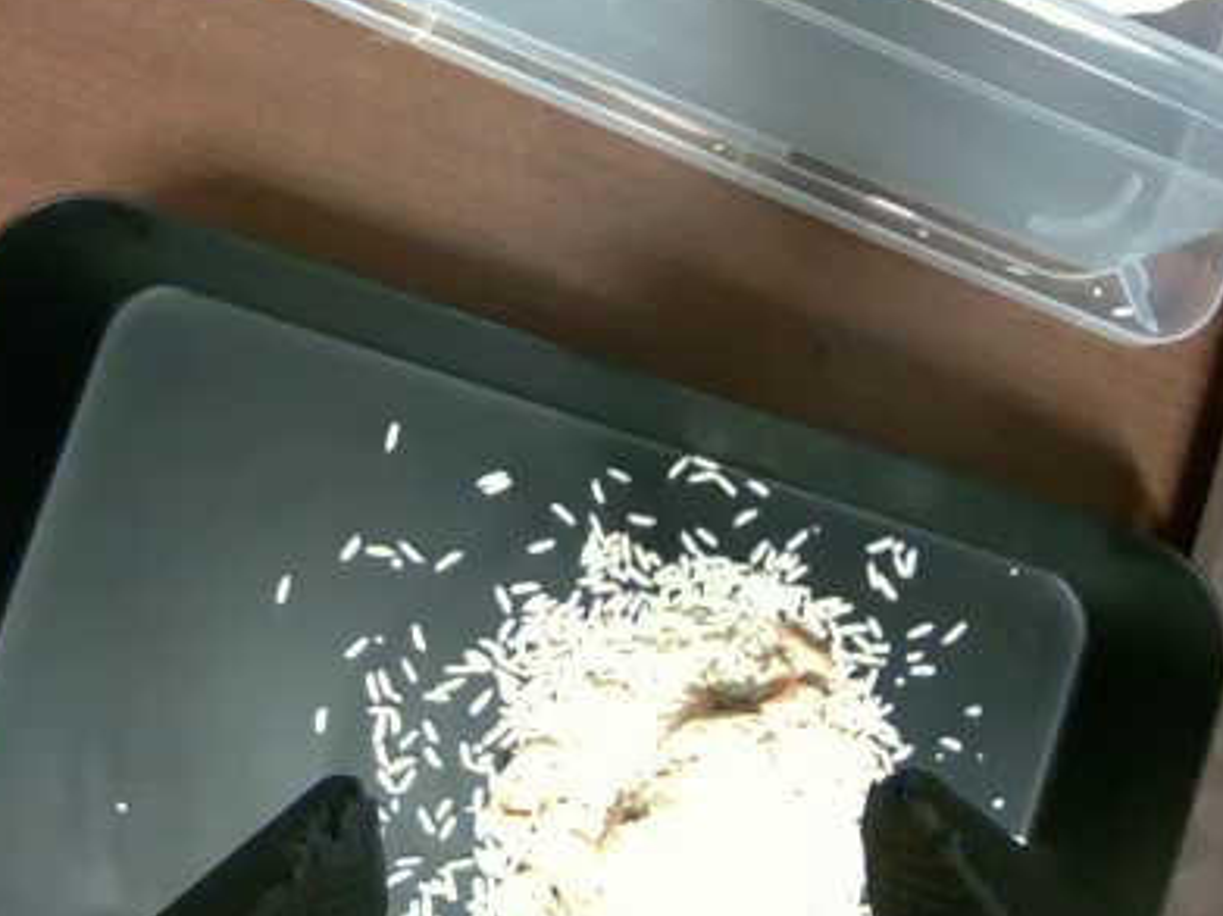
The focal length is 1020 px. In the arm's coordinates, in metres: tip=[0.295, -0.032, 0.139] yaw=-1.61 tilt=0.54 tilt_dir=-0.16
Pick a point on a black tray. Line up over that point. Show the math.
Black tray: at (145, 467)
Going straight down, the gripper lands at: (562, 658)
Gap right in the picture ≈ -0.099 m
Gap up in the picture ≈ 0.044 m
Picture right, in the arm's axes = (cos(yaw), sin(yaw)) = (cos(-1.61), sin(-1.61)) = (-0.039, -0.999)
Picture up, in the arm's axes = (-sin(yaw), cos(yaw)) = (0.999, -0.039)
Move = gap right × picture right + gap up × picture up = -0.099 × (-0.039, -0.999) + 0.044 × (0.999, -0.039) = (0.048, 0.097) m
New position = tip + move = (0.295, -0.032) + (0.048, 0.097) = (0.343, 0.065) m
Distance to move = √(0.048² + 0.097²) = 0.108 m
Already lined up (within 0.02 m)? 0.108 ≥ 0.02, so no
